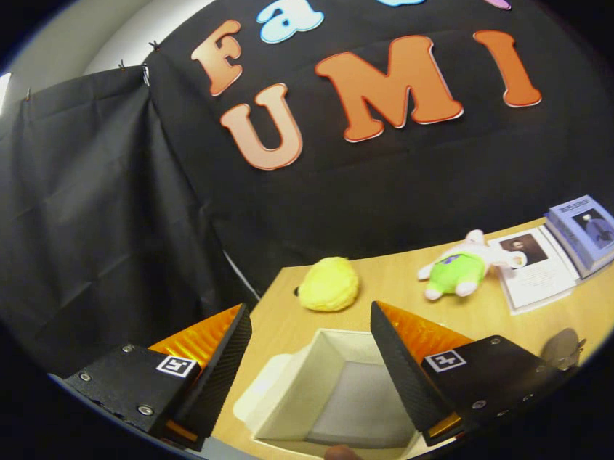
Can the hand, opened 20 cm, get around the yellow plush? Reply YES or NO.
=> YES
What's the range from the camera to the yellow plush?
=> 51.5 cm
